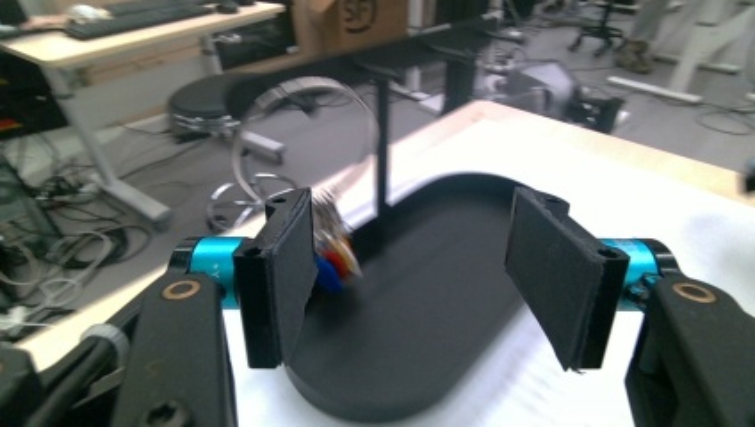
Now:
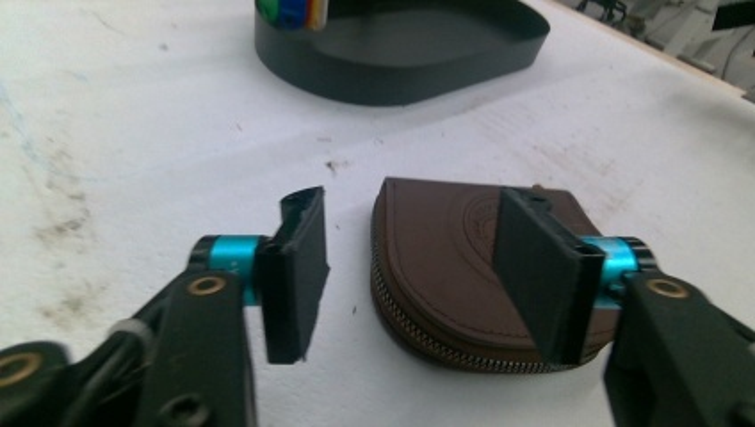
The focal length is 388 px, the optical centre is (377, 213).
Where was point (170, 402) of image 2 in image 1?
on the gripper
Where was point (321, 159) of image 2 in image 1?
out of view
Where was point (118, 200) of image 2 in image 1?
out of view
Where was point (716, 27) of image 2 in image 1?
[746, 186]
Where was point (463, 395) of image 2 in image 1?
out of view
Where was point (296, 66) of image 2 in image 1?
[325, 404]
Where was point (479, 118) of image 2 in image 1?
[521, 394]
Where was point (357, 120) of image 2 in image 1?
out of view
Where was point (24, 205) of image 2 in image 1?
out of view
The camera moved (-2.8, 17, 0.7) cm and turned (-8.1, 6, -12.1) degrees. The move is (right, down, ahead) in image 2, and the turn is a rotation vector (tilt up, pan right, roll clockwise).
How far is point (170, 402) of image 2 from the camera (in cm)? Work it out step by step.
Same point in image 1: it moves with the camera, so can't triangulate
Depth by eye ~ 4.7 cm
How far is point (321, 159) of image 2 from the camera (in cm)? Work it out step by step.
Same point in image 1: out of view, so can't triangulate
Depth by eye ~ 21.4 cm
